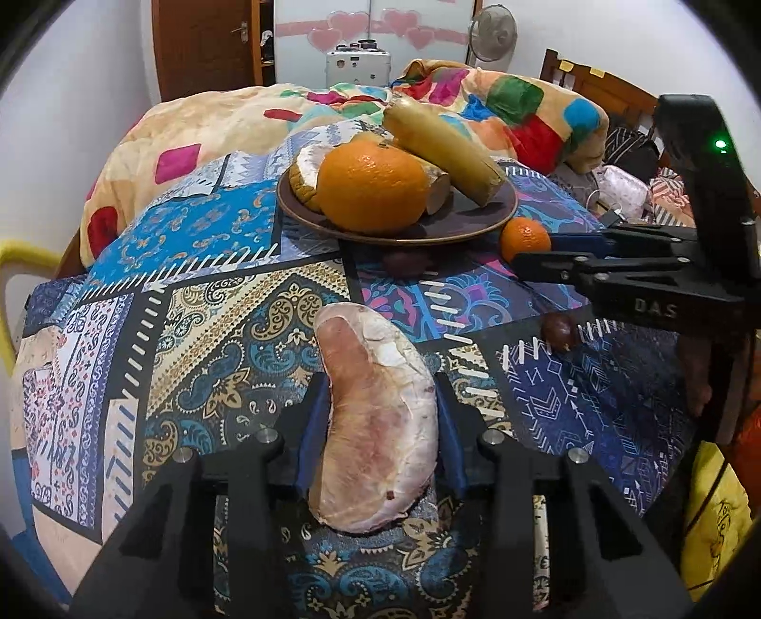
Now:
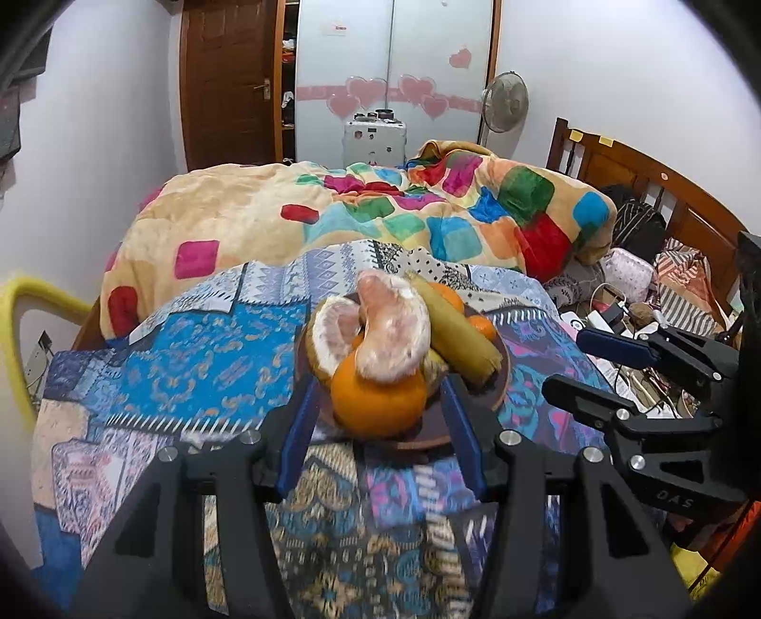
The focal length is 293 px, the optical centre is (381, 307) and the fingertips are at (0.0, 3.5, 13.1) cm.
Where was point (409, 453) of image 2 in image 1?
[413, 267]
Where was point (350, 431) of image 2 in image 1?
[338, 230]
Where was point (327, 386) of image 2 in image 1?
[312, 202]
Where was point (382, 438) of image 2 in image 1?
[377, 234]
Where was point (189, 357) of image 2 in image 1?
[162, 218]
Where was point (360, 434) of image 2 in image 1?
[350, 228]
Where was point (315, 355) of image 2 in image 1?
[299, 176]
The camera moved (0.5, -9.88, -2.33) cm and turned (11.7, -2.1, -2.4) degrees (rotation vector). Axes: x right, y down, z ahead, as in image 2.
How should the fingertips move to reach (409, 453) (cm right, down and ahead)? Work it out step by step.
Match in image 1: (413, 267)
Lens distortion: too large to triangulate
Estimated depth ~ 20.2 cm
Right of the camera ~ 2.2 cm
Down from the camera ~ 11.1 cm
From the fingertips = (right, down, depth) - fingertips = (2.2, 11.1, 20.2) - (0.0, 3.5, 13.1) = (2.2, 7.6, 7.1) cm
Between the fingers? no
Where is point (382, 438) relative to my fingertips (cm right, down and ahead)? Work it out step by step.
Match in image 1: (377, 234)
Lens distortion: too large to triangulate
Estimated depth ~ 18.8 cm
Right of the camera ~ 0.1 cm
Down from the camera ~ 9.1 cm
From the fingertips = (right, down, depth) - fingertips = (0.1, 9.1, 18.8) - (0.0, 3.5, 13.1) = (0.1, 5.6, 5.7) cm
Between the fingers? no
